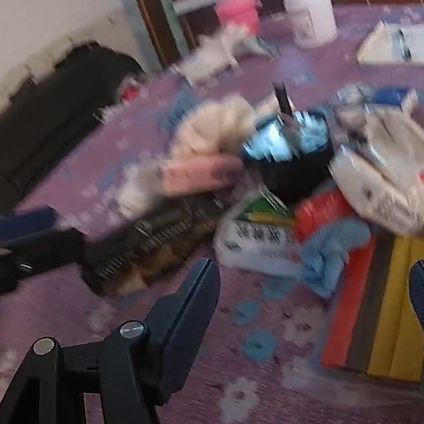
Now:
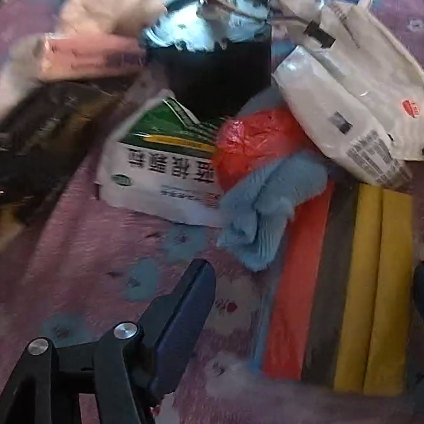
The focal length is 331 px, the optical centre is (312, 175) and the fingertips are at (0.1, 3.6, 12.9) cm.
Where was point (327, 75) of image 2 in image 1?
[362, 163]
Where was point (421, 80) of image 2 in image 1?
out of view
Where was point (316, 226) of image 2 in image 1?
[363, 266]
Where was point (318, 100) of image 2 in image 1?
[354, 180]
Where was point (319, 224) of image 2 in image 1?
[365, 265]
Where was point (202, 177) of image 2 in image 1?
[289, 242]
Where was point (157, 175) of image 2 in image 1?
[258, 242]
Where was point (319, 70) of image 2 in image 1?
[355, 160]
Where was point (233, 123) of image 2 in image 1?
[305, 202]
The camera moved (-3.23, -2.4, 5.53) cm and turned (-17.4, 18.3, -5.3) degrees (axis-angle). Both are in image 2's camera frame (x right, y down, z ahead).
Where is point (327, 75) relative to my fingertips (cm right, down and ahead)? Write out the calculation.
In image 1: (362, 163)
Lens distortion: small
Corrected for the turn = (362, 163) rotated by (17.4, -18.3, 5.3) degrees = (260, 57)
Shift in x = 260 - 327 = -67 px
Pixels from centre = 260 - 312 = -52 px
Depth = (focal length * move right - pixels from centre * move ahead) / shift = (331 * (-3.23) - (-52) * 5.53) / (-67) = (-1069.13 - (-287.56)) / (-67) = -781.57 / (-67) = 11.7 cm
Right of the camera: about 0.5 cm
Down from the camera: about -3.7 cm
From the fingertips = (right, down, depth) - fingertips = (0.5, -3.7, 11.7) - (0.1, 3.6, 12.9) = (0.4, -7.3, -1.2) cm
Between the fingers? no
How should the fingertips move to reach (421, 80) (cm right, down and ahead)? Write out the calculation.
In image 1: out of view, so can't triangulate
Depth: about 13.8 cm
Right of the camera: about 4.8 cm
Down from the camera: about -4.2 cm
From the fingertips = (right, down, depth) - fingertips = (4.8, -4.2, 13.8) - (0.1, 3.6, 12.9) = (4.7, -7.8, 0.9) cm
Between the fingers? no
